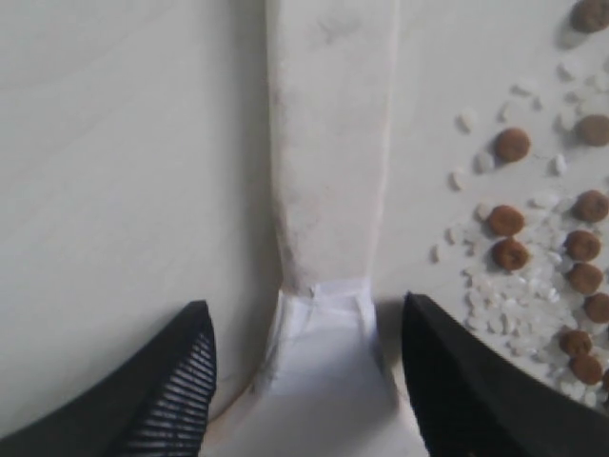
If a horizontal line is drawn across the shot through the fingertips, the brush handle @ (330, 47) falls above it.
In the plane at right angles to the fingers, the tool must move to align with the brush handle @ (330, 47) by 0.4 centimeters to the right and 6.9 centimeters up.
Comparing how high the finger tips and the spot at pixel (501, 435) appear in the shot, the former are higher.
